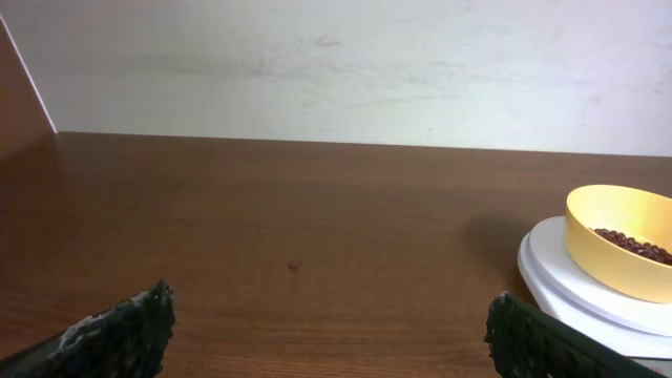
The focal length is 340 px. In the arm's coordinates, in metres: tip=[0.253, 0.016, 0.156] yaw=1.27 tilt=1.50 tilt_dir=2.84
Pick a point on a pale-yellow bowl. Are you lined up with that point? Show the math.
Pale-yellow bowl: at (628, 210)
Spot straight below the gripper: below the image
Error right in the image: about 0.284 m
Error up in the image: about 0.208 m
Image right, in the arm's axes = (cos(yaw), sin(yaw)) = (cos(1.27), sin(1.27)) = (0.296, 0.955)
Image up, in the arm's axes = (-sin(yaw), cos(yaw)) = (-0.955, 0.296)
Move = error right * image right + error up * image up = 0.284 * (0.296, 0.955) + 0.208 * (-0.955, 0.296) = (-0.115, 0.333) m
Goal = tip + move = (0.253, 0.016) + (-0.115, 0.333) = (0.138, 0.349) m
Length of the move = sqrt((-0.115)^2 + 0.333^2) = 0.352 m
Lined up (within 0.02 m)? 0.352 >= 0.02, so no
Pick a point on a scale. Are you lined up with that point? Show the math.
Scale: at (626, 321)
Spot straight below the gripper: below the image
Error right in the image: about 0.227 m
Error up in the image: about 0.110 m
Image right, in the arm's axes = (cos(yaw), sin(yaw)) = (cos(1.27), sin(1.27)) = (0.296, 0.955)
Image up, in the arm's axes = (-sin(yaw), cos(yaw)) = (-0.955, 0.296)
Move = error right * image right + error up * image up = 0.227 * (0.296, 0.955) + 0.110 * (-0.955, 0.296) = (-0.038, 0.249) m
Goal = tip + move = (0.253, 0.016) + (-0.038, 0.249) = (0.215, 0.265) m
Length of the move = sqrt((-0.038)^2 + 0.249^2) = 0.252 m
Lined up (within 0.02 m)? 0.252 >= 0.02, so no
